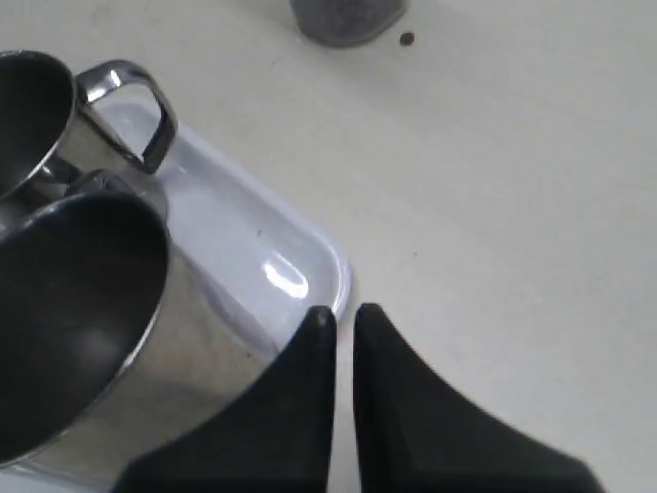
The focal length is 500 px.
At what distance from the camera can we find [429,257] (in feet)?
0.710

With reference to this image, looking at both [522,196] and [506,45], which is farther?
[506,45]

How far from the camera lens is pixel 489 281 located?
0.206m

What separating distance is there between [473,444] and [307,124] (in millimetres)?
223

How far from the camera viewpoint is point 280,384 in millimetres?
80

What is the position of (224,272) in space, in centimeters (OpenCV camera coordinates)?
(-4.7, 2.0, 22.8)

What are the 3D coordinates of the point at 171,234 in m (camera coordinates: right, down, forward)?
(-0.075, 0.003, 0.244)

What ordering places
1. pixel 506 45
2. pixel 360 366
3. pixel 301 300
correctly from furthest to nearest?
pixel 506 45
pixel 301 300
pixel 360 366

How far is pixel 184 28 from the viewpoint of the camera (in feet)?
1.064

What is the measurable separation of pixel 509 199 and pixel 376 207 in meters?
0.059

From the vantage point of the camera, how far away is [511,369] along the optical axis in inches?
7.39

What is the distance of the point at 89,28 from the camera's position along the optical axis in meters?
0.341

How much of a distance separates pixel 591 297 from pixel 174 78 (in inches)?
9.79

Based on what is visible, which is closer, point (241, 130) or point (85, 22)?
point (241, 130)

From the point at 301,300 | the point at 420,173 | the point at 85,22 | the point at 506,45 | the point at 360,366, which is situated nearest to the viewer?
the point at 360,366

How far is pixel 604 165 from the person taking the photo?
0.738 ft

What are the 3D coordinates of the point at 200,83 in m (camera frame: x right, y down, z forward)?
(-0.074, -0.084, 0.296)

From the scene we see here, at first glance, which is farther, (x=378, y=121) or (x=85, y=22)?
(x=85, y=22)

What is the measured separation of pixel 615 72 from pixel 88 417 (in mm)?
266

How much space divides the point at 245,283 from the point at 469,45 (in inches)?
6.91

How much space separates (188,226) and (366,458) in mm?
176

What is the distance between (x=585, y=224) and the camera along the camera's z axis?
8.35 inches

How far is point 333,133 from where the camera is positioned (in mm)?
261
